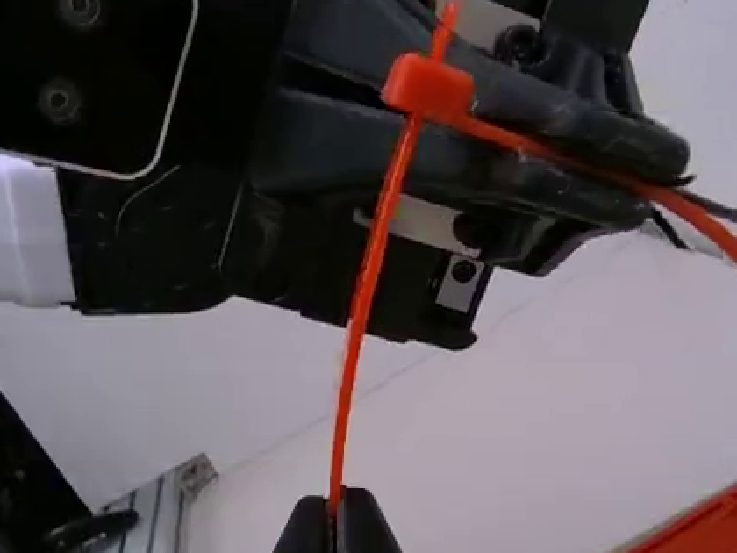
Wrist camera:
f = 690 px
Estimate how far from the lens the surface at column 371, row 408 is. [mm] 820 millimeters
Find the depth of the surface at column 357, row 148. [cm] 10.4 centimeters
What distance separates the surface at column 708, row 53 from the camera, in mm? 651 millimeters
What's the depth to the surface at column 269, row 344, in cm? 81.8 centimeters
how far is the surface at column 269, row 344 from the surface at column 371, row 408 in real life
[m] 0.142 meters
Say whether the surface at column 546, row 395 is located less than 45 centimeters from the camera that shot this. No
